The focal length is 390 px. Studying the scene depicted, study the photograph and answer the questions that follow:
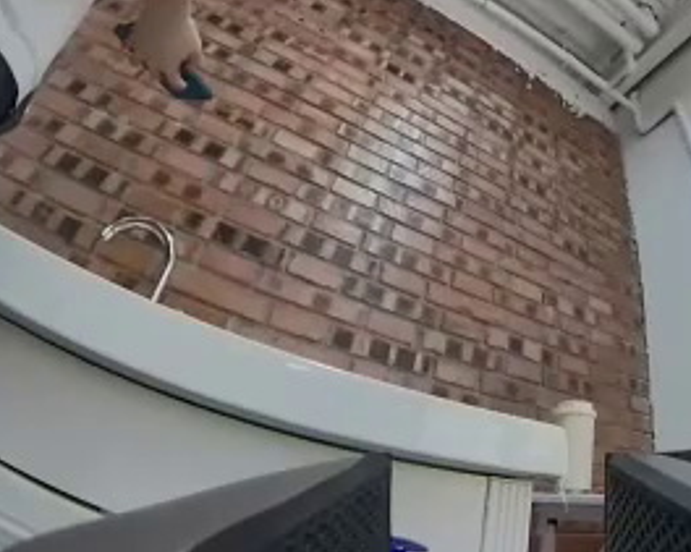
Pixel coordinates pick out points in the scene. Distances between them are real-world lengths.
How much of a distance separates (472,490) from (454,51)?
62.60 inches

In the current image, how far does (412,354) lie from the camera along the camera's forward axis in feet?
2.899

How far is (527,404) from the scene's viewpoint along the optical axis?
90.9 cm

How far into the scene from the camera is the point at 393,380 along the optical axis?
0.845 metres

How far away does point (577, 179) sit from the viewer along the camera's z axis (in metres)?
1.376

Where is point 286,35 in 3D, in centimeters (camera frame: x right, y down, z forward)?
(-22.1, -73.4, 117.7)

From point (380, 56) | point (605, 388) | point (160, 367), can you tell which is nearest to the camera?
point (160, 367)

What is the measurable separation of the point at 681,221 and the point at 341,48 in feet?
4.730

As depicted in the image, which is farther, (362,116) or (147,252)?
(362,116)

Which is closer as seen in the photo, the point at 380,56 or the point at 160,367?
the point at 160,367

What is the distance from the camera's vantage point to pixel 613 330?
1115 mm

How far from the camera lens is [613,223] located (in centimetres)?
136.0

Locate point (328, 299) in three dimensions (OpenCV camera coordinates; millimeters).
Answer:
(-37, 51, 883)

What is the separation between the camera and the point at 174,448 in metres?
0.294

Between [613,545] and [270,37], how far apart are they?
137.0 centimetres

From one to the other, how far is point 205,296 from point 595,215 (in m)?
1.374

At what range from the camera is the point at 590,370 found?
101.9 centimetres

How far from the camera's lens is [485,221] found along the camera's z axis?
1119 mm

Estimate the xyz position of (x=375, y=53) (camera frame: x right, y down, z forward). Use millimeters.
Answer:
(62, -753, 1270)

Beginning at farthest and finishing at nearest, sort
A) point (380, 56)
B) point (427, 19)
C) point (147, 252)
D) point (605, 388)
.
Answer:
point (427, 19) → point (380, 56) → point (605, 388) → point (147, 252)

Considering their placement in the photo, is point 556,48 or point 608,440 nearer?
point 608,440

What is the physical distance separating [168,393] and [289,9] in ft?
4.373

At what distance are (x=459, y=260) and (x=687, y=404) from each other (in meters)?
0.949
